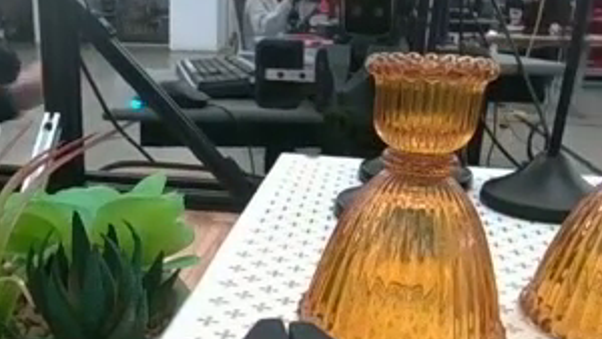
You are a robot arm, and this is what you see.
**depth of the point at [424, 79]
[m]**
0.210

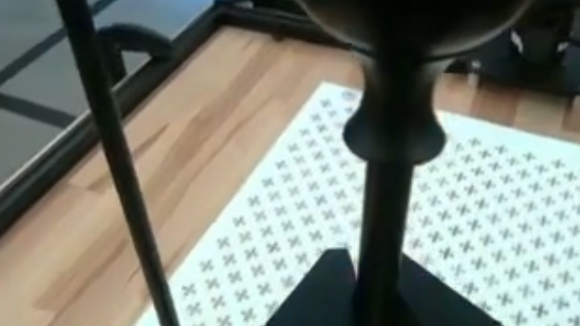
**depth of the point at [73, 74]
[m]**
2.416

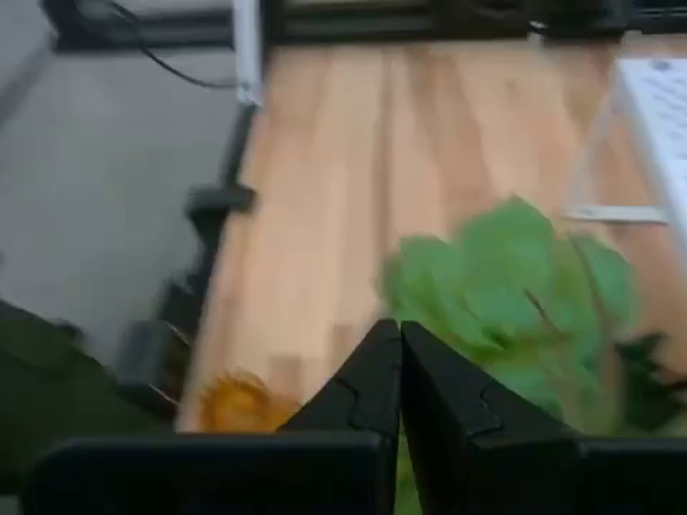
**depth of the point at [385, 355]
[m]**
0.083

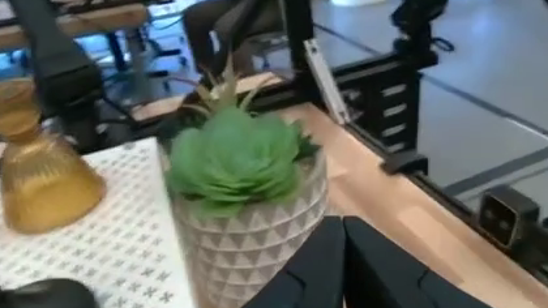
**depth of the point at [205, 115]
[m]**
0.367

